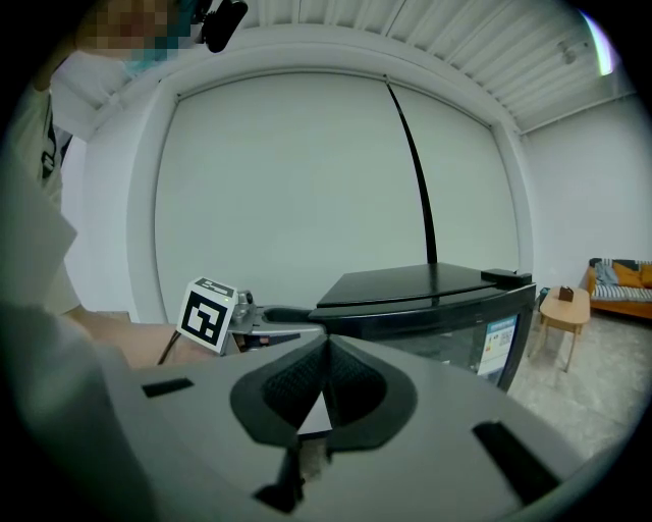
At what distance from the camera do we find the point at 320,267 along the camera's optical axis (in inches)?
32.69

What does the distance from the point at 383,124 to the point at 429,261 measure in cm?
103.5

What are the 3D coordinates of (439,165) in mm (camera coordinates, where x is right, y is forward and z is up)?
(858, 926, 732)

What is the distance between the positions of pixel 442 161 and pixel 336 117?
2.878 feet

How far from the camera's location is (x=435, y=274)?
329 millimetres

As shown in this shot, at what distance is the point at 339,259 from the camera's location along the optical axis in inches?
33.38

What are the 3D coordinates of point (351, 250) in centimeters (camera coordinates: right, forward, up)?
(13.2, 85.8, 5.6)

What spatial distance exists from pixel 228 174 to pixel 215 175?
8.6cm

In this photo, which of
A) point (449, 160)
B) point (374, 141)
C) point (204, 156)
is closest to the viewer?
point (204, 156)

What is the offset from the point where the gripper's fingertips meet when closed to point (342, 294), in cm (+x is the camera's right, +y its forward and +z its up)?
(3.6, 20.2, -1.6)

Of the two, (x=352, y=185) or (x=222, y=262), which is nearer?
(x=222, y=262)

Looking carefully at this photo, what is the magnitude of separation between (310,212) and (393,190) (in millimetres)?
553

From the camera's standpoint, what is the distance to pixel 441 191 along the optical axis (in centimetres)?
92.9

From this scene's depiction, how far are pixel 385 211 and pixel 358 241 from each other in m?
0.261

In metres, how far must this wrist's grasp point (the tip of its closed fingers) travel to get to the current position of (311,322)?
0.119

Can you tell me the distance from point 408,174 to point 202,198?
129.7cm

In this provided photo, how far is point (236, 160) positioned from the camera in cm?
71.8

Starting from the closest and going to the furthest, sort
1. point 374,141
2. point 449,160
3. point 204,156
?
point 204,156, point 374,141, point 449,160

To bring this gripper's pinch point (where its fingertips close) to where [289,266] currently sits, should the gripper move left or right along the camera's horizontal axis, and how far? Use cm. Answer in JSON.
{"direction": "left", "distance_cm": 19.9}

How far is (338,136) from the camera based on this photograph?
0.810 m

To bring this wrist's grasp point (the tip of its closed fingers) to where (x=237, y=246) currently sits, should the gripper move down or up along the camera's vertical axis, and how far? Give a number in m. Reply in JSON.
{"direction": "up", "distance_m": 0.128}

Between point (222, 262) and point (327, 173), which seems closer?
point (222, 262)

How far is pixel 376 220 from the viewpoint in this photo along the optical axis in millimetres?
876

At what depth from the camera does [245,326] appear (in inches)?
6.78

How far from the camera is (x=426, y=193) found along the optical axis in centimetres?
91.0

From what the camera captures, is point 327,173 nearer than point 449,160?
Yes

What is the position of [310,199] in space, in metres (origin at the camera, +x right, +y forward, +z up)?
(-0.101, 0.803, 0.333)
